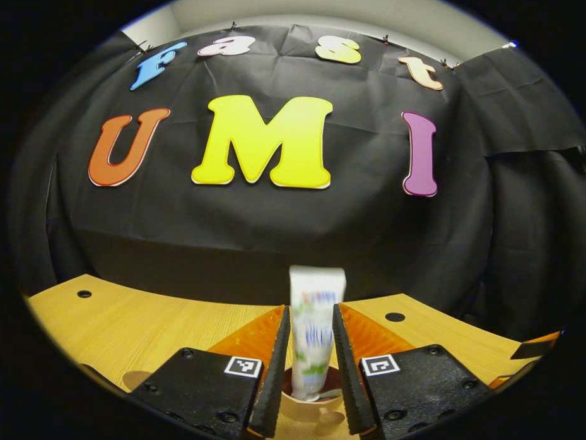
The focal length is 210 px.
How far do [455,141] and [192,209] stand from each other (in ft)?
2.86

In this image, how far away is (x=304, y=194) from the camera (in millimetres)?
482

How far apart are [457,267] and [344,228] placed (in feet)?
1.56

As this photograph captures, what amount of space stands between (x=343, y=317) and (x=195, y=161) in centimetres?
49.3

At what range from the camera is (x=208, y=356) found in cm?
6.2

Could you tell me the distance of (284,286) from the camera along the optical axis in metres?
0.48

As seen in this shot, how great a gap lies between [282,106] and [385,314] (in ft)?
2.25

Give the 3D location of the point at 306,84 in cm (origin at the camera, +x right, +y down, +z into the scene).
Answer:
(2.8, -46.6, 48.4)

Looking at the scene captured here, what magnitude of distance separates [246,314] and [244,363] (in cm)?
42.8

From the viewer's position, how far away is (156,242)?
41.5cm

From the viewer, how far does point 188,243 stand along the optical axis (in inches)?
16.96

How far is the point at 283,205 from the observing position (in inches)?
18.56

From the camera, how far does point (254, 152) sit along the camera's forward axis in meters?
0.46

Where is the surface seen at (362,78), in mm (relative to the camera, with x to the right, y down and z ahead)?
(228, -572, 515)

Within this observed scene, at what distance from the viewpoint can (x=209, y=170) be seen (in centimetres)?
44.8

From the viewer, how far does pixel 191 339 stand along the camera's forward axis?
287 millimetres

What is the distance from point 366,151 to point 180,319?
26.59 inches

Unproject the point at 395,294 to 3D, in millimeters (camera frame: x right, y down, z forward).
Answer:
(322, 272, 544)
